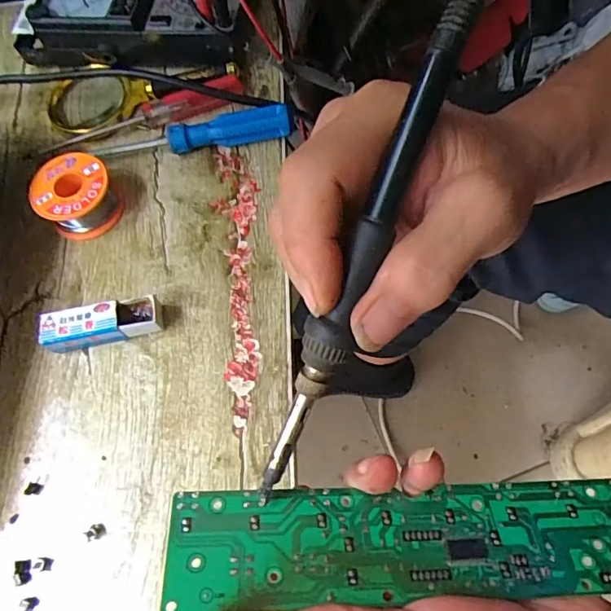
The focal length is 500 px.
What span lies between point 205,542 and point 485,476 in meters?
0.61

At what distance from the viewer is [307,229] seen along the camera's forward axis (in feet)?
0.55

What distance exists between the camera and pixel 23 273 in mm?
353

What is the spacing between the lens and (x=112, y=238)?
357 millimetres

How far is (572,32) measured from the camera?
0.85m

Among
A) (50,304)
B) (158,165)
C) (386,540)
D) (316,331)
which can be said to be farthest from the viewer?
(158,165)

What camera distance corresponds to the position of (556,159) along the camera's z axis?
0.22m

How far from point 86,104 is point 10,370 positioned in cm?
21.8

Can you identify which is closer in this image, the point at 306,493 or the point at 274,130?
the point at 306,493

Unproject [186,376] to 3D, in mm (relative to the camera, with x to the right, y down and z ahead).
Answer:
(-75, 45, 313)

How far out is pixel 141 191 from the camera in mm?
370

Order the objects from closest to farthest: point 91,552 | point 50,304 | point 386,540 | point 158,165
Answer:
point 386,540
point 91,552
point 50,304
point 158,165

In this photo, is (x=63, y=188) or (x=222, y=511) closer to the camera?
(x=222, y=511)

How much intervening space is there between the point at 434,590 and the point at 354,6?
787 mm

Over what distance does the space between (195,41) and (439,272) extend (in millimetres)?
315

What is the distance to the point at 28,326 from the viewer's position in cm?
33.6

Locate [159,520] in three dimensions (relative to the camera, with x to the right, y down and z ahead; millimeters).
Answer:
(-82, 121, 281)

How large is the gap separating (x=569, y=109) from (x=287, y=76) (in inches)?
9.24

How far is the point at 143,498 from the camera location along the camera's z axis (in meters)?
0.29

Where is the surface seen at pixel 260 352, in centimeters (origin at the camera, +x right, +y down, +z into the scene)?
(-2.8, 2.9, 31.5)

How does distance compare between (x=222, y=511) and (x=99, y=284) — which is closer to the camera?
(x=222, y=511)

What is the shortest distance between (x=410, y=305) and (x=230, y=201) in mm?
220

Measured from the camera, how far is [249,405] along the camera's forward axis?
302 mm
